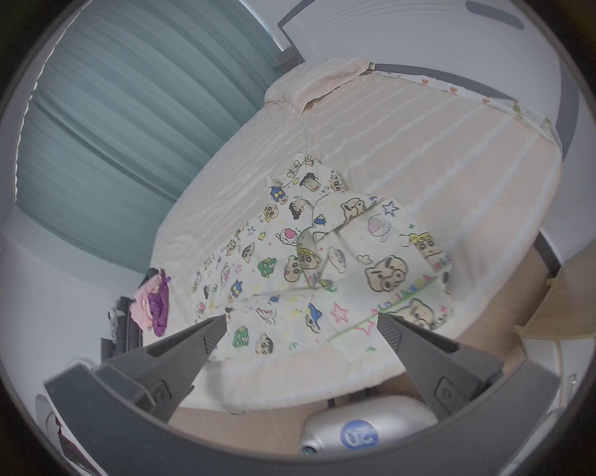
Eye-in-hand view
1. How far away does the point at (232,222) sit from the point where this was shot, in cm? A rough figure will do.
48 centimetres
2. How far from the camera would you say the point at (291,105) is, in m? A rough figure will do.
0.59 metres
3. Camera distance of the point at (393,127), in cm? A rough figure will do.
30 centimetres
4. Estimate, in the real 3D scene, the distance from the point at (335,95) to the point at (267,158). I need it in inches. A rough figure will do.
15 inches
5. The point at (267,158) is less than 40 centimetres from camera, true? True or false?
False
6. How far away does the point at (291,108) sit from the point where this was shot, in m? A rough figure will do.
0.59 metres
